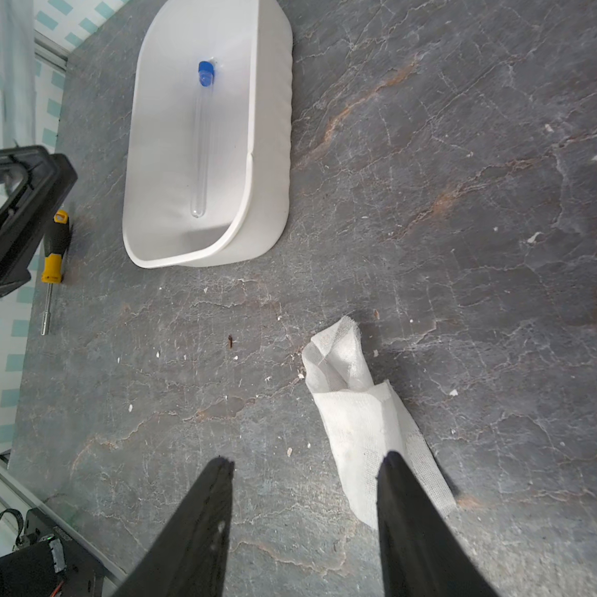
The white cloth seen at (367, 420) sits 4.3 inches from the gripper's fingertips.
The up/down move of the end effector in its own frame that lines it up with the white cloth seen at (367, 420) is 2.4 inches down.
